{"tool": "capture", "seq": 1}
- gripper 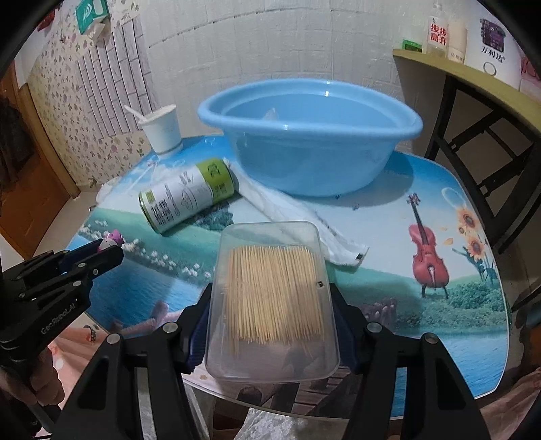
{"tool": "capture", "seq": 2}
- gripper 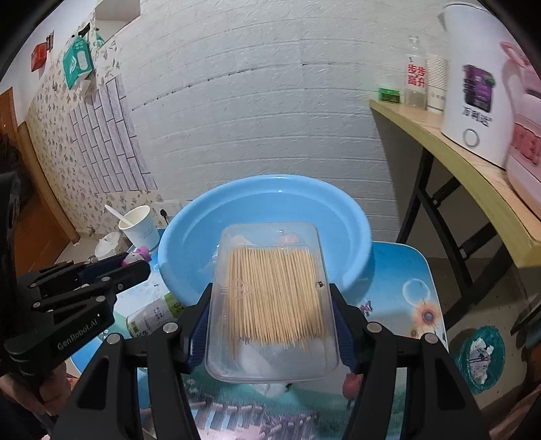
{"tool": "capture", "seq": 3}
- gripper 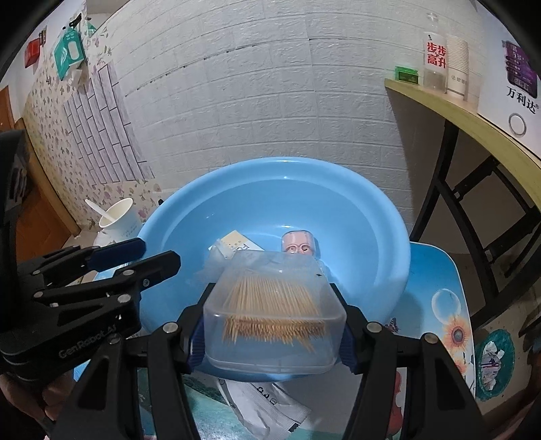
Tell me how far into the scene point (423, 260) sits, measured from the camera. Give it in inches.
8.8
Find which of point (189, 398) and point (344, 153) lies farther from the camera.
point (344, 153)
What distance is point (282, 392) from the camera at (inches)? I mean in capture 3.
5.7
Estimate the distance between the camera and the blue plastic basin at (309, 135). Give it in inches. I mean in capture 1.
4.7
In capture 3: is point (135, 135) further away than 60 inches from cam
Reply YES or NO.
NO.
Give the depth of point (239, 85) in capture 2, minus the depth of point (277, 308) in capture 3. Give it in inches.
16.4
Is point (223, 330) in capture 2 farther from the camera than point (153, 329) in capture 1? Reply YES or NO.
NO.
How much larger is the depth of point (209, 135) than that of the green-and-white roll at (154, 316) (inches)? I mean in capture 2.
17.4
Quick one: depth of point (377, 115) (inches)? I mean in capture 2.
19.2
